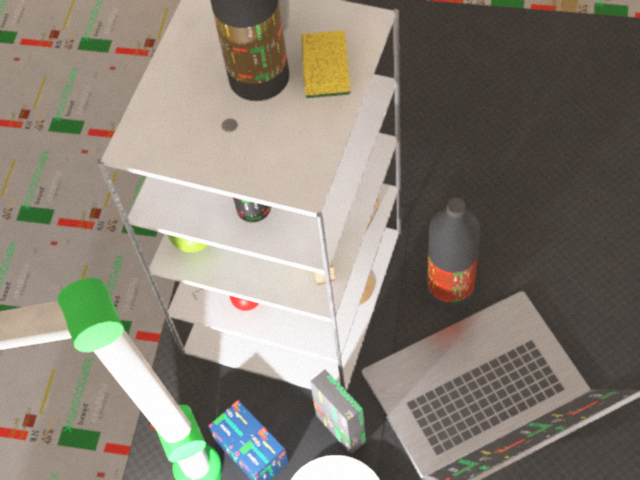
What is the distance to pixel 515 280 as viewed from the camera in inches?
82.59

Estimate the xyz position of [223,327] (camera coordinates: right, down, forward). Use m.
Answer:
(-0.168, 0.152, 1.902)

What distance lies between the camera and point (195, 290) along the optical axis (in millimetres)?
1942

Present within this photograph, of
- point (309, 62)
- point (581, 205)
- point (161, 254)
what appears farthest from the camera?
point (581, 205)

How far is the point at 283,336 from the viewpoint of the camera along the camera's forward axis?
188.5 cm

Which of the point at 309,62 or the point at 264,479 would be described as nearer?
the point at 309,62

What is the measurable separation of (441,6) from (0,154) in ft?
4.65

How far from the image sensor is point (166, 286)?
2904 mm

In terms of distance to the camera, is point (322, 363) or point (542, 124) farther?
point (542, 124)

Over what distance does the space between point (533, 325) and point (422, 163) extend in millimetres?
425

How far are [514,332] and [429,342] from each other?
159 mm

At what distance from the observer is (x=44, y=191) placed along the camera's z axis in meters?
3.08

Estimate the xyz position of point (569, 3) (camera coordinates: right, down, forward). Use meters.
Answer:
(0.683, -0.647, 2.991)

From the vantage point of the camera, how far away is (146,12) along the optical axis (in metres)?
3.40

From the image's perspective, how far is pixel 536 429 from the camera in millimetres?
1837

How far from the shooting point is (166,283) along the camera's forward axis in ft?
9.54

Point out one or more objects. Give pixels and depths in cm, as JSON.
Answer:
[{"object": "sponge", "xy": [325, 64], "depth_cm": 153.2}, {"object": "box", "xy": [338, 411], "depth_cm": 181.2}]

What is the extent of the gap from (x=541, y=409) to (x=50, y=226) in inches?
63.16
